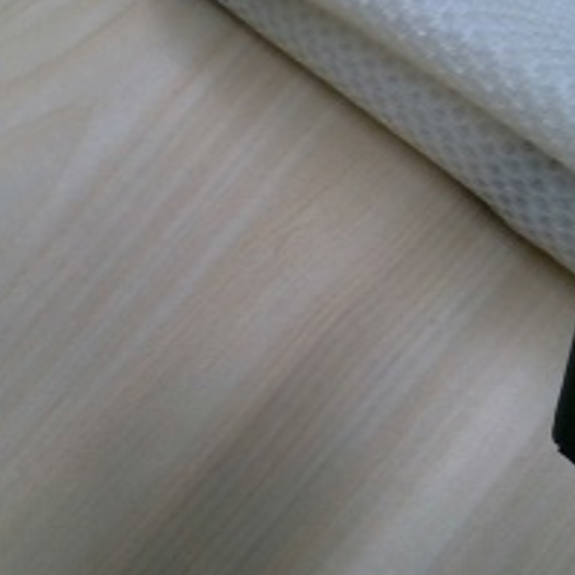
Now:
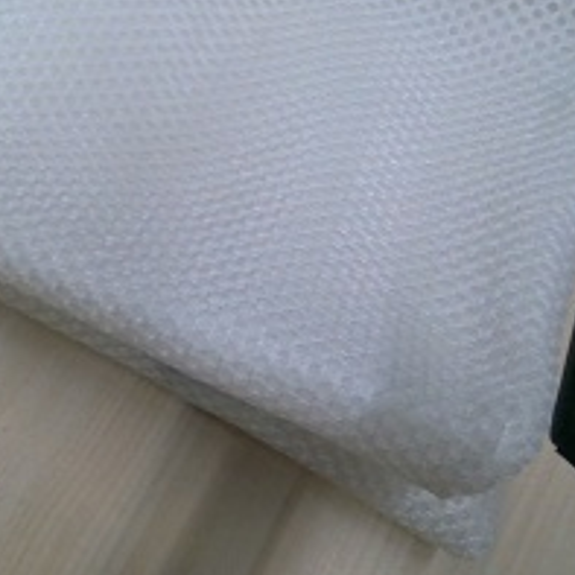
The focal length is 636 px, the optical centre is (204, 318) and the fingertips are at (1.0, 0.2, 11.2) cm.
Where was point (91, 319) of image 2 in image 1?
[455, 78]
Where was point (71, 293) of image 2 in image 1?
[439, 45]
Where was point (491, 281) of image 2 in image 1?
out of view
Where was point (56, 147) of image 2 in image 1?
out of view
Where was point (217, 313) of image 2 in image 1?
out of view
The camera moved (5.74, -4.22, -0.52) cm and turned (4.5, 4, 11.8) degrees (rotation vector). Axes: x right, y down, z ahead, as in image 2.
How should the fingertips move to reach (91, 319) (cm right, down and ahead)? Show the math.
Same point in image 1: (455, 78)
Lens distortion: small
Without the rotation = (455, 78) rotated by (-4.5, -4, -11.8) degrees = (353, 99)
Shift in x = 353 - 91 = 262 px
Pixels from centre = 353 - 204 = 149 px
Depth = (focal length × move right - pixels from centre × move ahead) / shift = (636 × 5.74 - 149 × (-0.52)) / 262 = (3650.64 - (-77.48)) / 262 = 3728.12 / 262 = 14.2 cm
Right of the camera = (x - centre x) × depth / focal length = (91 - 204) × 14.2 / 636 = -2.5 cm
Down from the camera = (y - centre y) × depth / focal length = (319 - 318) × 14.2 / 636 = 0.0 cm
From the fingertips = (right, down, depth) - fingertips = (-2.5, 0.0, 14.2) - (1.0, 0.2, 11.2) = (-3.5, -0.2, 3.0) cm
Would closing now pinch that exact spot? no
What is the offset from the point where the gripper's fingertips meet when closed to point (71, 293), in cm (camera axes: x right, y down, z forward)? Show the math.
Same point in image 1: (439, 45)
Lens distortion: small
Without the rotation = (439, 45) rotated by (-4.5, -4, -11.8) degrees = (331, 71)
Shift in x = 331 - 71 = 260 px
Pixels from centre = 331 - 204 = 127 px
Depth = (focal length × move right - pixels from centre × move ahead) / shift = (636 × 5.74 - 127 × (-0.52)) / 260 = (3650.64 - (-66.04)) / 260 = 3716.68 / 260 = 14.3 cm
Right of the camera = (x - centre x) × depth / focal length = (71 - 204) × 14.3 / 636 = -3.0 cm
Down from the camera = (y - centre y) × depth / focal length = (293 - 318) × 14.3 / 636 = -0.6 cm
From the fingertips = (right, down, depth) - fingertips = (-3.0, -0.6, 14.3) - (1.0, 0.2, 11.2) = (-4.0, -0.8, 3.1) cm
Would closing now pinch that exact spot? no
